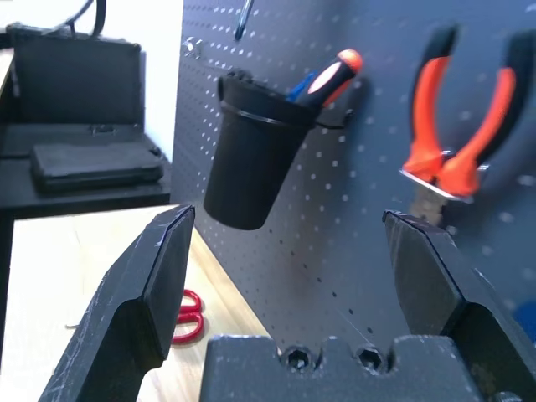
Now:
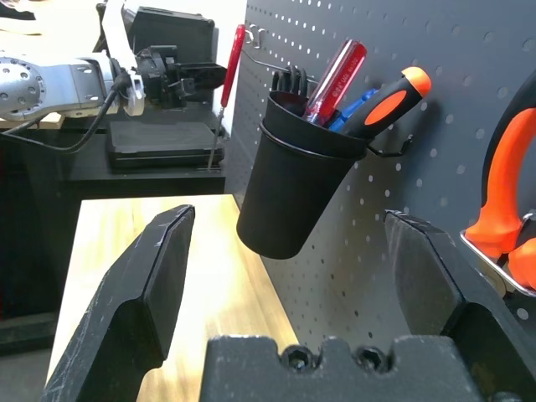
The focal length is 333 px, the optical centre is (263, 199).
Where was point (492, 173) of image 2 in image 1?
[418, 113]
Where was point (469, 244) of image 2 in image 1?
[409, 175]
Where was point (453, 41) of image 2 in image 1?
[374, 31]
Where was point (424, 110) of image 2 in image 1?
[357, 88]
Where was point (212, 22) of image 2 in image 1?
[138, 45]
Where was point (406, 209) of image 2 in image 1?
[353, 173]
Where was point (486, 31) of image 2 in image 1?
[396, 20]
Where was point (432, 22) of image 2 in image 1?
[356, 18]
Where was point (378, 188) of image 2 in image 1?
[326, 161]
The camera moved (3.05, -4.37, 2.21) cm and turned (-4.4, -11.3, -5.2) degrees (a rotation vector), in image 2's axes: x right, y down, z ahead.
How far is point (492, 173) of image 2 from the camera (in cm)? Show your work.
Match in image 1: (418, 113)
Lens distortion: small
Without the rotation = (418, 113) rotated by (4.4, 11.3, 5.2) degrees = (522, 92)
Parallax in y = 92 - 173 = -81 px
Pixels from centre = 92 - 199 = -107 px
Depth = (focal length * move down - pixels from centre * move ahead) / parallax = (333 * (-4.37) - (-107) * 2.21) / (-81) = (-1455.21 - (-236.47)) / (-81) = -1218.74 / (-81) = 15.0 cm
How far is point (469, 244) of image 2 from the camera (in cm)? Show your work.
Match in image 1: (409, 175)
Lens distortion: small
Without the rotation = (409, 175) rotated by (4.4, 11.3, 5.2) degrees = (501, 163)
Parallax in y = 163 - 244 = -81 px
Pixels from centre = 163 - 199 = -36 px
Depth = (focal length * move down - pixels from centre * move ahead) / parallax = (333 * (-4.37) - (-36) * 2.21) / (-81) = (-1455.21 - (-79.56)) / (-81) = -1375.65 / (-81) = 17.0 cm
